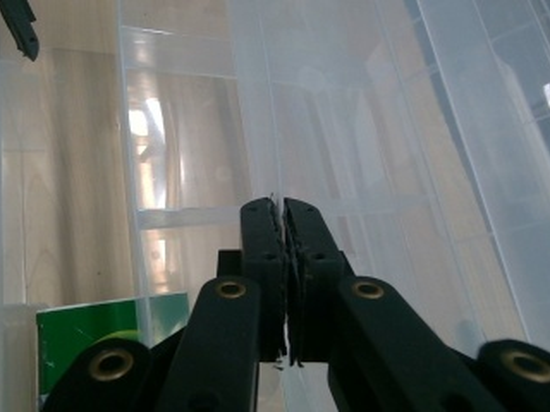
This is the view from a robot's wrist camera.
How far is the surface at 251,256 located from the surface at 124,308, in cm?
~13.8 cm
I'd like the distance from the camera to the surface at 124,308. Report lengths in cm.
~19.0 cm
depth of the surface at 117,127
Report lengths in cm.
~30.0 cm
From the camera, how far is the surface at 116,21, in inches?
~12.8 in
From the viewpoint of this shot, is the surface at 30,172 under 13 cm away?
no
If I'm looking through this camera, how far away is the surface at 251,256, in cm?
~8.1 cm
